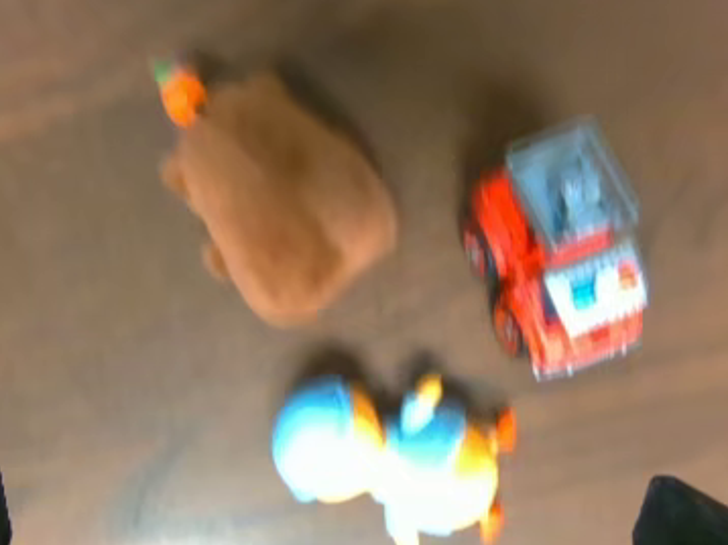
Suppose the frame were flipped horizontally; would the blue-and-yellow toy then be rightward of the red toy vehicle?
yes
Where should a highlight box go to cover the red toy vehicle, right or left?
right
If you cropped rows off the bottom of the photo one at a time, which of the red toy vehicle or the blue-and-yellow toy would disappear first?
the blue-and-yellow toy
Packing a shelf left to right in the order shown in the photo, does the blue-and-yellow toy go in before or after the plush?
after
